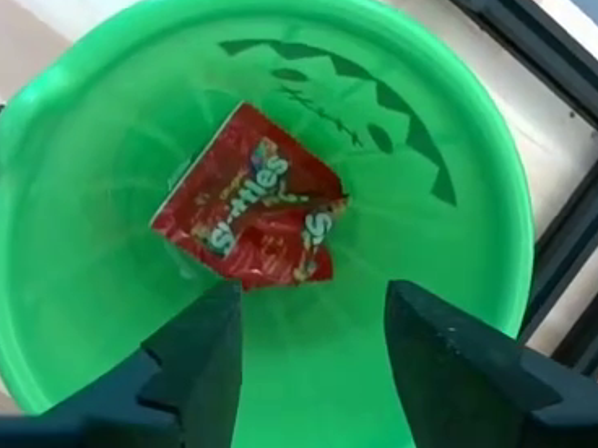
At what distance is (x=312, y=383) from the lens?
212 mm

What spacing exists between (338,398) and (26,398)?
0.354ft

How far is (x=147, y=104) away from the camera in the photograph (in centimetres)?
19.3

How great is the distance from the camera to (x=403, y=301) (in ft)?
0.322

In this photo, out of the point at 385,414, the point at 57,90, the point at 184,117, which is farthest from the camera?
the point at 184,117

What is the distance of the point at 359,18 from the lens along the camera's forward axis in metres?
0.152

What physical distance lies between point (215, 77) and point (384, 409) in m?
0.139

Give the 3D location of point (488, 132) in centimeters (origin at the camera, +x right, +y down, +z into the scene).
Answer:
(5.8, -2.8, 16.5)

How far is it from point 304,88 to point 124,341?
0.411 ft

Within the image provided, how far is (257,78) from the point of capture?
21.3cm

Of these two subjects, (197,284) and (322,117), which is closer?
(322,117)

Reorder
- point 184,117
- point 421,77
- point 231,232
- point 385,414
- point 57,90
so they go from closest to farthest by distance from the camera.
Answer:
point 57,90 → point 421,77 → point 385,414 → point 184,117 → point 231,232

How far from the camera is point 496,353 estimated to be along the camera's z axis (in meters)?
0.075

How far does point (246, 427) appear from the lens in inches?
7.54

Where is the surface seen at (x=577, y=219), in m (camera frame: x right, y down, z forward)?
(0.156, -0.002, 0.301)

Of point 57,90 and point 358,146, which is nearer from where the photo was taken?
point 57,90

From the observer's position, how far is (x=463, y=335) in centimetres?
8.0

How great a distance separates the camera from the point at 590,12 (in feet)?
3.938

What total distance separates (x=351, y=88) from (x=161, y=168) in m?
0.108

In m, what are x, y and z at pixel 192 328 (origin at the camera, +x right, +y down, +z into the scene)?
(-0.016, 0.016, 0.080)

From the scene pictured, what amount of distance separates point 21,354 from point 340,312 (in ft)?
0.442

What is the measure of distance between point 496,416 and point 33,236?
0.458 ft

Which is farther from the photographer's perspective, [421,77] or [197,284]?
[197,284]
